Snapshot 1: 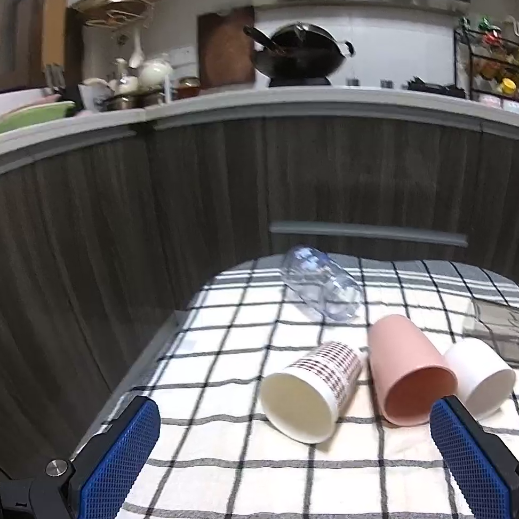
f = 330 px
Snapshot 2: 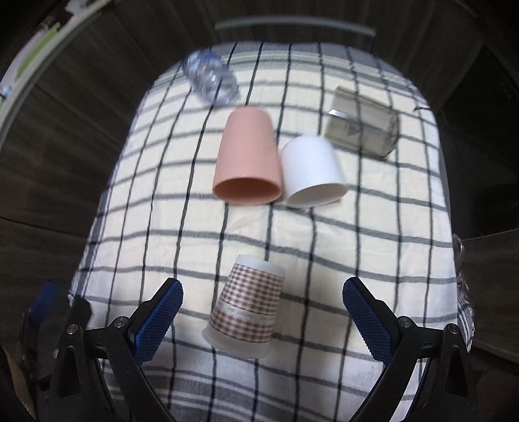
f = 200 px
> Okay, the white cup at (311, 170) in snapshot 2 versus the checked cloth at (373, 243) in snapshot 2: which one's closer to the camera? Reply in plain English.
Weighing the white cup at (311, 170) in snapshot 2 against the checked cloth at (373, 243) in snapshot 2 for camera distance, the nearer is the white cup.
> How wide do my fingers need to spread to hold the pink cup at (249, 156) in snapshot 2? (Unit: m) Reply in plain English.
The real-world width of the pink cup at (249, 156) in snapshot 2 is close to 0.064 meters.
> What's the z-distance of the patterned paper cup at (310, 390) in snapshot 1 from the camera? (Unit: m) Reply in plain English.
The picture puts the patterned paper cup at (310, 390) in snapshot 1 at a depth of 0.243 meters.
